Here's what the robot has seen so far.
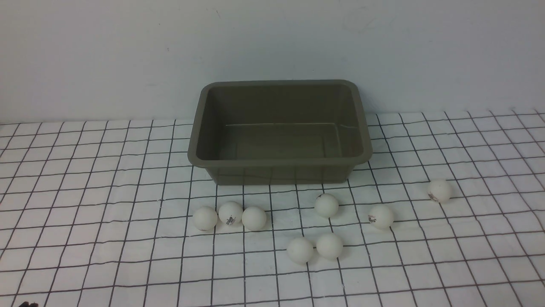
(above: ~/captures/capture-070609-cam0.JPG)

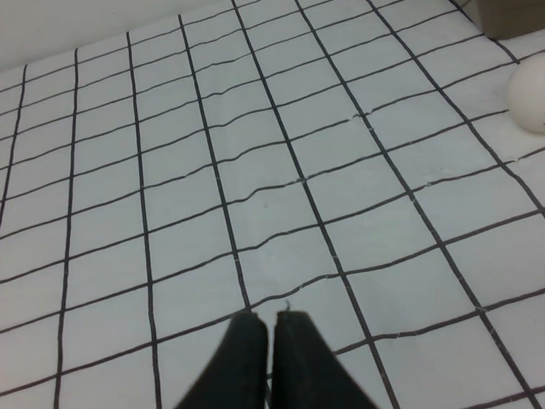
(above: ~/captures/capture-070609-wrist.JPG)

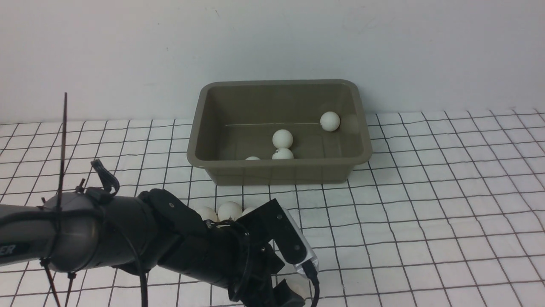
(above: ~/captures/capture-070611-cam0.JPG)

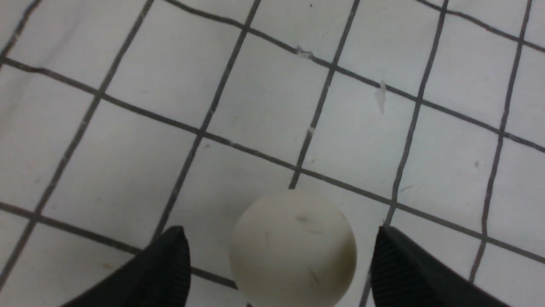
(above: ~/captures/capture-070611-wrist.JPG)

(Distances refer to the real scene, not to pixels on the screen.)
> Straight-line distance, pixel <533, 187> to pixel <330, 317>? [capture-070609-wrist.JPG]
12.1 cm
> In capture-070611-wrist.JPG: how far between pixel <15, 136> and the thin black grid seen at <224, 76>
8.4 cm
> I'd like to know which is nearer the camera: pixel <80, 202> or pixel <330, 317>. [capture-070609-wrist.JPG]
pixel <330, 317>
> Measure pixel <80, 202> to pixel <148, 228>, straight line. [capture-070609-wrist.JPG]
6.2 cm
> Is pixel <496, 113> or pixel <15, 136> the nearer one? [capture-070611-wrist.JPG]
pixel <15, 136>
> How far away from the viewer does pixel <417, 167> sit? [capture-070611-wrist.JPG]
16.9 cm
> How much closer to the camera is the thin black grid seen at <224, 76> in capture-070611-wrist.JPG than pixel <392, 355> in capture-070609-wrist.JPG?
10.4 cm
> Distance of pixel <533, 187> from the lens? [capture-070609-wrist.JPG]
31.9 cm
